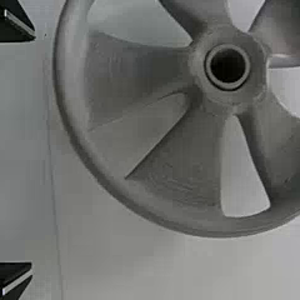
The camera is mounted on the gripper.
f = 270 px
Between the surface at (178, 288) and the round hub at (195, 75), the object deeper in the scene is the surface at (178, 288).
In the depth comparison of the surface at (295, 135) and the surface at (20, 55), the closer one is the surface at (295, 135).
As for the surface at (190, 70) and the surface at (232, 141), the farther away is the surface at (232, 141).
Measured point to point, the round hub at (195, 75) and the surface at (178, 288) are 24.7 cm apart.
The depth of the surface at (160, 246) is 32.6 cm.
